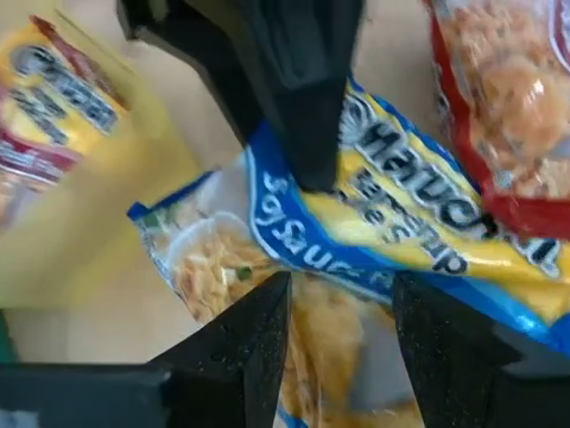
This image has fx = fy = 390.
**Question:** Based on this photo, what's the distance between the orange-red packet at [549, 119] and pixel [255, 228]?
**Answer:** 11.2 centimeters

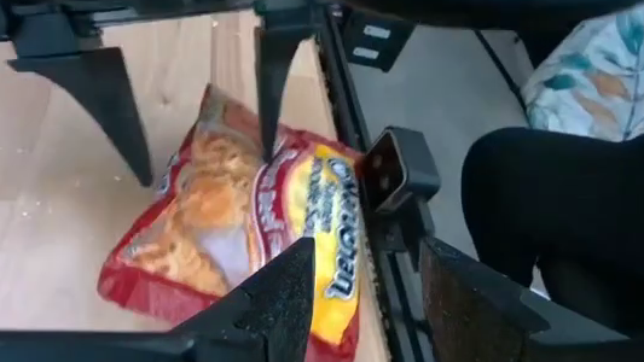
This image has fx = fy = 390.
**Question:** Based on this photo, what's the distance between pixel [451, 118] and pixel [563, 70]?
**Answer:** 68.8 centimeters

